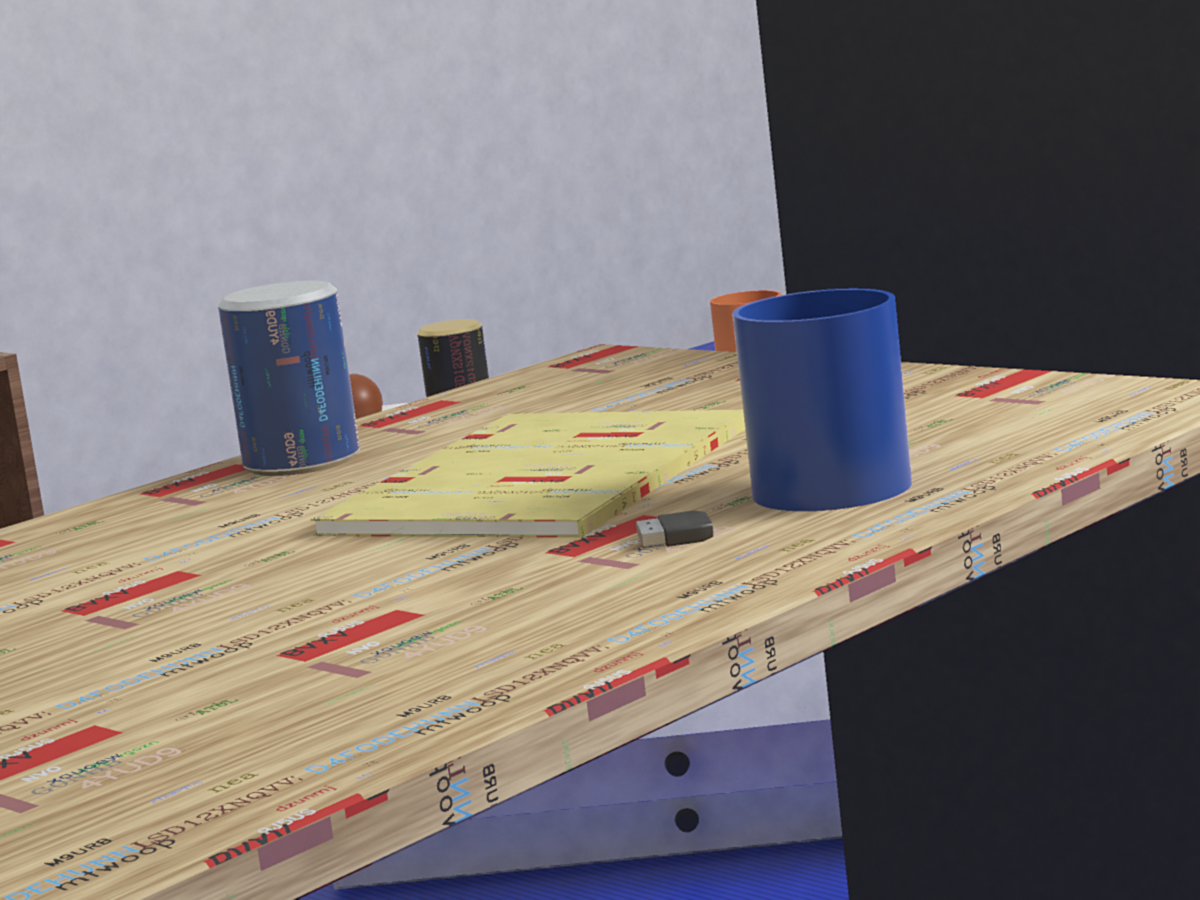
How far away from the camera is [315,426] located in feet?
5.069

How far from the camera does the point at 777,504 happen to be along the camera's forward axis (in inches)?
52.38

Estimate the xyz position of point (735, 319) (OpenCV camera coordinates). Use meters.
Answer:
(0.072, -0.069, 1.329)

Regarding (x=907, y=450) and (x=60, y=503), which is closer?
(x=907, y=450)

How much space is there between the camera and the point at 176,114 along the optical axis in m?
4.850

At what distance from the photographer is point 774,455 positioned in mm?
1323

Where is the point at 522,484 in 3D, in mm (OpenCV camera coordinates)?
(-44, 19, 1414)

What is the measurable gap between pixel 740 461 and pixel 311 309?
28.6cm

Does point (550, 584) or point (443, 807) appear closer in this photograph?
point (443, 807)

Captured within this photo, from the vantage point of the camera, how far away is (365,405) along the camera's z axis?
284.2cm

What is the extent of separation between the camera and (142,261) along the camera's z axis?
4825 mm

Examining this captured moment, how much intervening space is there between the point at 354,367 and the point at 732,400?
3636 millimetres

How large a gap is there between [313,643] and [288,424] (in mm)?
369

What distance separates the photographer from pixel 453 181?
210.05 inches

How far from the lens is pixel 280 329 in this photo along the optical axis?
5.012ft

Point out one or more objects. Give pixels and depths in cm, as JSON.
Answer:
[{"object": "book", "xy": [534, 475], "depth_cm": 143.2}, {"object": "can", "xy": [289, 377], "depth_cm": 153.5}]

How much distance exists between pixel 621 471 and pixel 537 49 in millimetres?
4147

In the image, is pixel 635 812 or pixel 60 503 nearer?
pixel 635 812
